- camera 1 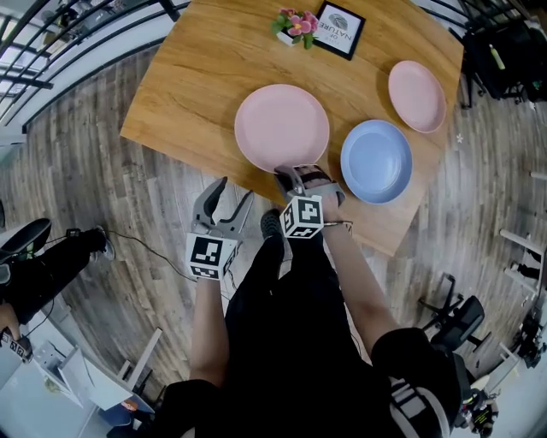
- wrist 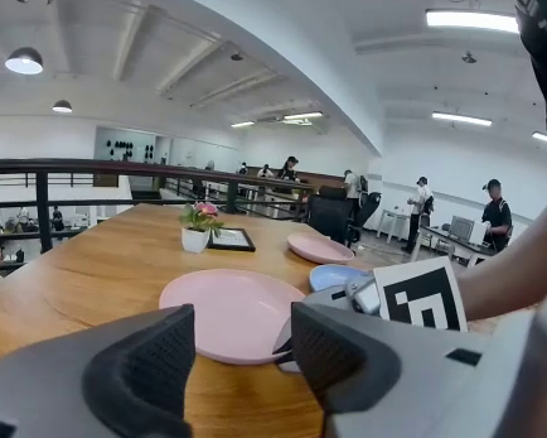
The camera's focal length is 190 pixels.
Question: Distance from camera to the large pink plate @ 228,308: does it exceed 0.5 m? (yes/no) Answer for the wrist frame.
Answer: no

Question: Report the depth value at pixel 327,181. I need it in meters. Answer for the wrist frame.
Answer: That's 5.32 m.

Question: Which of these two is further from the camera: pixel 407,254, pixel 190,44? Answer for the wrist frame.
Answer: Looks like pixel 407,254.

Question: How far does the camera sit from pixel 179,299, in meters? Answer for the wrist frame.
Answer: Approximately 0.28 m.

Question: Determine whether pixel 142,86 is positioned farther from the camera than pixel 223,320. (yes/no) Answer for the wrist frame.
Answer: yes

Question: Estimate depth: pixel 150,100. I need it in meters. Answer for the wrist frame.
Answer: Estimated at 4.31 m.

